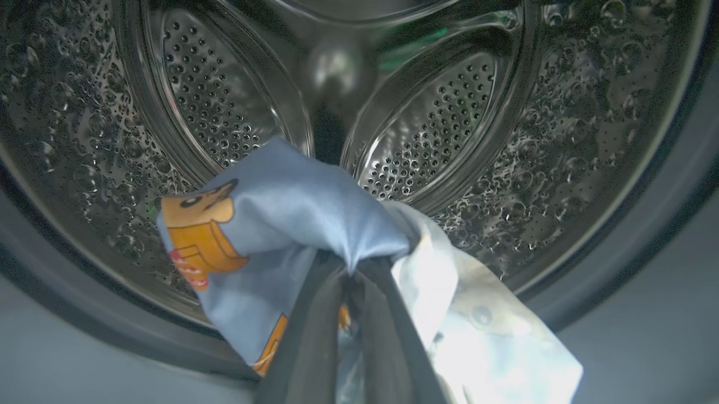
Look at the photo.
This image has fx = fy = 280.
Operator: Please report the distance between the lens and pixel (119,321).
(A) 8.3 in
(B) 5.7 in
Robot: (B)
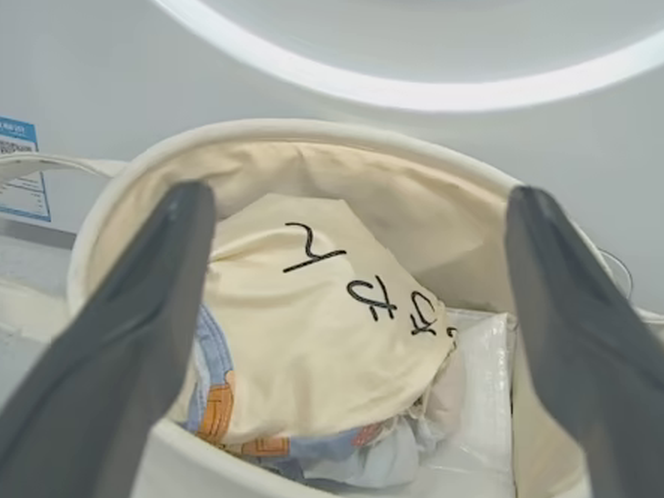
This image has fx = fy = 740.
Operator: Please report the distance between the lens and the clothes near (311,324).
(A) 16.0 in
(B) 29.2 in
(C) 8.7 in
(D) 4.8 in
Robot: (A)
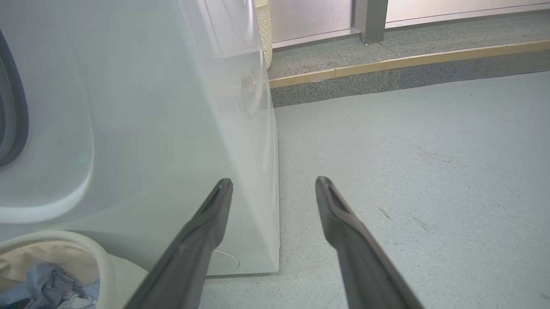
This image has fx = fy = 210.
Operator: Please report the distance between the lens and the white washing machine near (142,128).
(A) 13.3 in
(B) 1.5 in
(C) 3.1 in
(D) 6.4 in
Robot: (D)
